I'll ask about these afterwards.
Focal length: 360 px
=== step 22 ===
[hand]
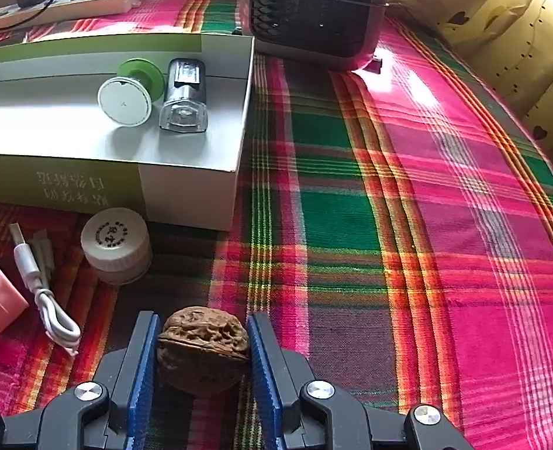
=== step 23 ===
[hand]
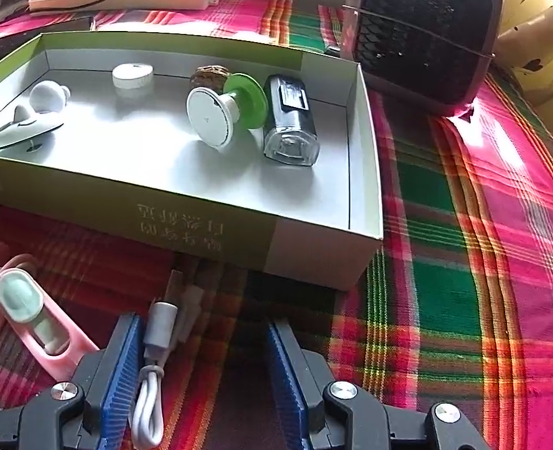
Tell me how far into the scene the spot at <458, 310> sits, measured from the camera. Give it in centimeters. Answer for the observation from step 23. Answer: The camera is 14.9 cm from the spot at <458, 310>.
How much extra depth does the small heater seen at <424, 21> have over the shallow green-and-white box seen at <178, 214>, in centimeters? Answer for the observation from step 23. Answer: The small heater seen at <424, 21> is farther by 8.6 cm.
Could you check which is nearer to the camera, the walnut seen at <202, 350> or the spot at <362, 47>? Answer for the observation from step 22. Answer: Should be the walnut seen at <202, 350>.
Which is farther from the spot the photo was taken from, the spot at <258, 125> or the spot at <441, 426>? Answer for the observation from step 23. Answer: That's the spot at <258, 125>.
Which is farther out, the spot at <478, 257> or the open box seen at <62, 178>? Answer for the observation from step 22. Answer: The spot at <478, 257>, by depth.
